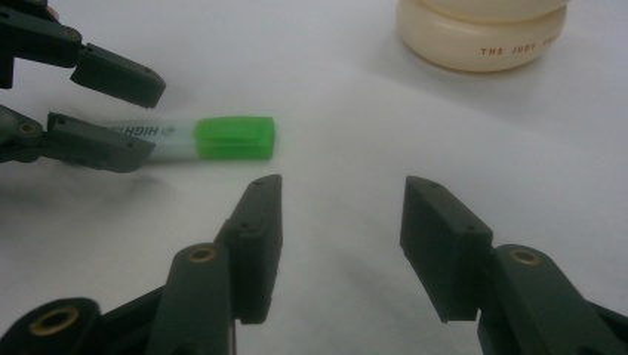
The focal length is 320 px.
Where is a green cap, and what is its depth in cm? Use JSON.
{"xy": [234, 136], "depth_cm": 17.1}
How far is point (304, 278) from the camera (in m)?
0.140
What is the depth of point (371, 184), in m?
0.165
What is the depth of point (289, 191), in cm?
16.6
